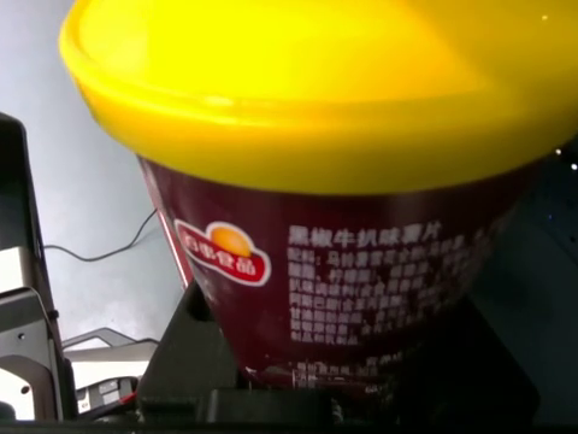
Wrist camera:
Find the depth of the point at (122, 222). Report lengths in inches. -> That's 52.5 in.
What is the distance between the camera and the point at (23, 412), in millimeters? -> About 349 mm.
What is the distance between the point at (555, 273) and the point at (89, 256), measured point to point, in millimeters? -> The distance is about 1291 mm.
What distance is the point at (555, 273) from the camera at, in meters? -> About 0.358 m.
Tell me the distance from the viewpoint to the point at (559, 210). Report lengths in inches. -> It's roughly 14.1 in from the lens.
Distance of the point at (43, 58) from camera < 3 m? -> Yes.
